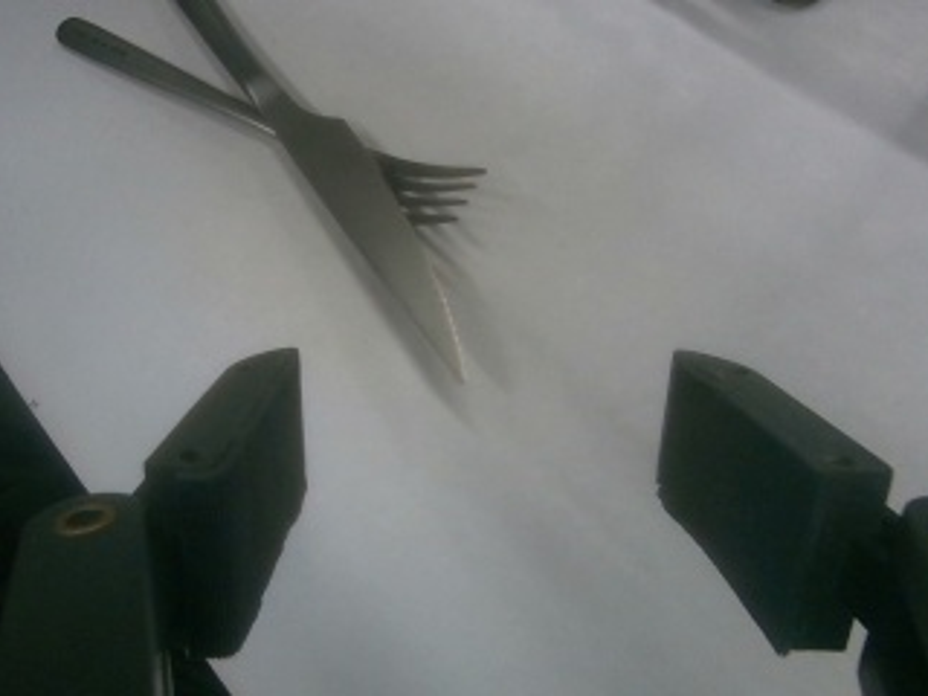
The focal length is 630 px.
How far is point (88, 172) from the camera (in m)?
0.224
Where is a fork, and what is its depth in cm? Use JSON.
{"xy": [419, 181], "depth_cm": 20.3}
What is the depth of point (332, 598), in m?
0.171
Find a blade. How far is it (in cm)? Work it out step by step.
Position in the image: (337, 166)
Endpoints: (358, 246), (402, 214)
Apparent size = √((402 − 358)² + (246 − 214)²) = 54 px
Real size ≈ 1.6 cm
Depth = focal length × real size ÷ apparent size = 630 × 1.6 ÷ 54 = 18.7 cm
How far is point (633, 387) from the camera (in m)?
0.176
